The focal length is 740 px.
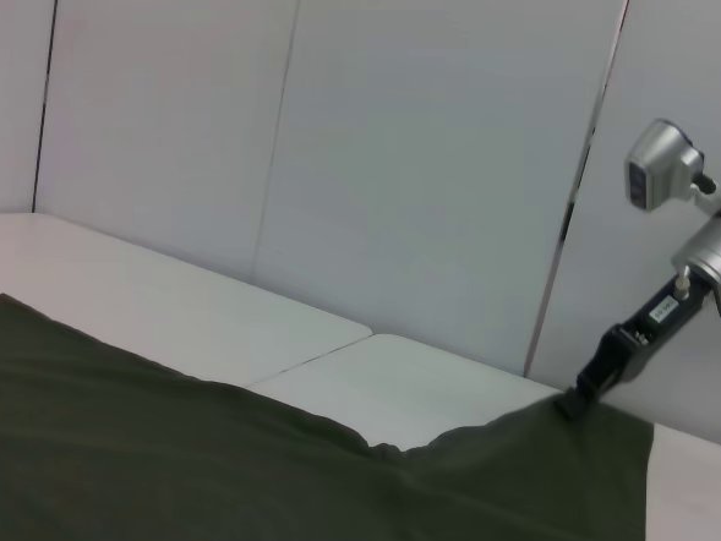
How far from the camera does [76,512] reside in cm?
42.4

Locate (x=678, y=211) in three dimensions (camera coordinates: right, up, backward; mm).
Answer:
(314, 59, -742)

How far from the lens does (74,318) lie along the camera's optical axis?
721mm

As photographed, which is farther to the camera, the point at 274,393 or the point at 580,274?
the point at 580,274

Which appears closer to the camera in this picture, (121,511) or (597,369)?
(121,511)

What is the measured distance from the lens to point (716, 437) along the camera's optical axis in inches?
29.70

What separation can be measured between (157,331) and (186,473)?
27.4 cm

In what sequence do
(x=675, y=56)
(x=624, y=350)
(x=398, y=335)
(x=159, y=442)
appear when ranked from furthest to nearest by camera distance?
(x=398, y=335)
(x=675, y=56)
(x=624, y=350)
(x=159, y=442)

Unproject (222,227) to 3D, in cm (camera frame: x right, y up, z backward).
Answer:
(-18.4, 5.8, -99.4)

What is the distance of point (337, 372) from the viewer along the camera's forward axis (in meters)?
0.726

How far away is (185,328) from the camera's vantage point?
75.9 centimetres

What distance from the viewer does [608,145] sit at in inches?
30.10

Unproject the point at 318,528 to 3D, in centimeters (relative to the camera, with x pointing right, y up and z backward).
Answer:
(-2.5, -15.6, -45.4)

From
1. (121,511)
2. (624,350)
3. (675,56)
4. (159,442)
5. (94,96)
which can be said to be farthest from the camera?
(94,96)

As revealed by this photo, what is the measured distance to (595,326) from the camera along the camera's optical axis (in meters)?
0.793

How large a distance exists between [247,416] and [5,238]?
0.537 meters

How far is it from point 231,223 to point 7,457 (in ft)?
1.822

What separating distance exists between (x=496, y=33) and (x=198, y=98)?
15.81 inches

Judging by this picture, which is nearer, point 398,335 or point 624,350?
point 624,350

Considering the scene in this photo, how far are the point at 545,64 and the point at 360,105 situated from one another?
219 millimetres

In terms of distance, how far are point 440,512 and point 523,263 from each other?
0.386 m

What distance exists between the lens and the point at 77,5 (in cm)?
104.4

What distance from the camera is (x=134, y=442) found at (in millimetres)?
512
